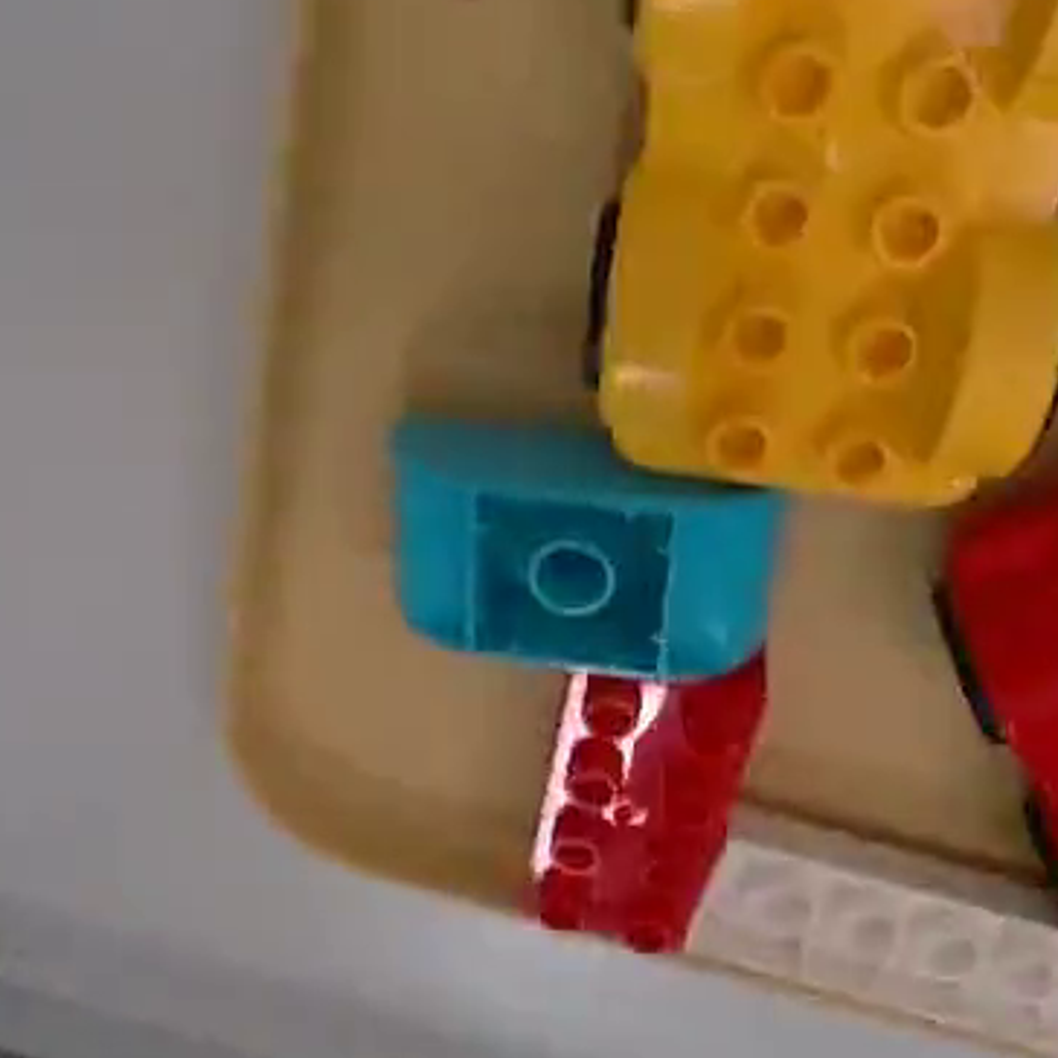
Jaw opening for the blue block @ (556, 553) in centimetres? Reply in plain English.

Maybe 3.8 cm.

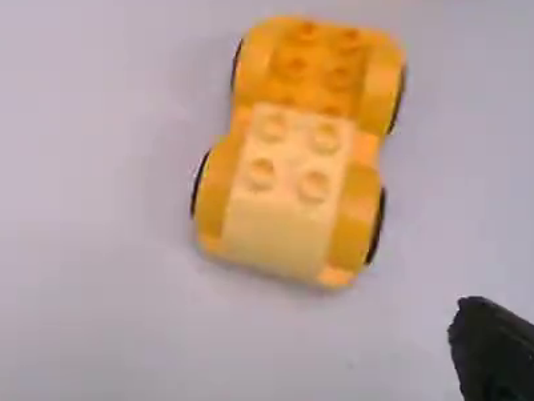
Jaw opening for the wheeled yellow vehicle @ (289, 195) in centimetres? Reply in plain English.

Maybe 5.2 cm.

